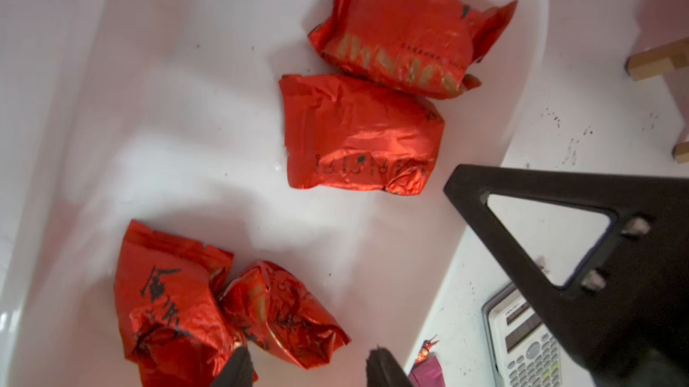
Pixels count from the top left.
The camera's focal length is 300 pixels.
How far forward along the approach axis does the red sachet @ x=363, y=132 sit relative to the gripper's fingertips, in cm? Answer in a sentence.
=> Depth-wise, along the approach, the red sachet @ x=363, y=132 lies in front of the fingers by 7.9 cm.
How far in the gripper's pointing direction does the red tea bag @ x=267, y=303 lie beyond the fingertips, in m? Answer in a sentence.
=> For the fingertips to be even with the red tea bag @ x=267, y=303, the arm must advance 0.046 m.
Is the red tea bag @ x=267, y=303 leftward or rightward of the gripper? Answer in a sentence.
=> Compared with the jaws, the red tea bag @ x=267, y=303 is off to the left.
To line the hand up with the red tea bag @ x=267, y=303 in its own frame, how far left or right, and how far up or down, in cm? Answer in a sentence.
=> The sideways and vertical offset from the gripper's axis to the red tea bag @ x=267, y=303 is 2.0 cm left and 2.2 cm down.
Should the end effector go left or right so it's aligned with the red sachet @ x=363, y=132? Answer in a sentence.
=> Measured against the claw, the red sachet @ x=363, y=132 lies right.
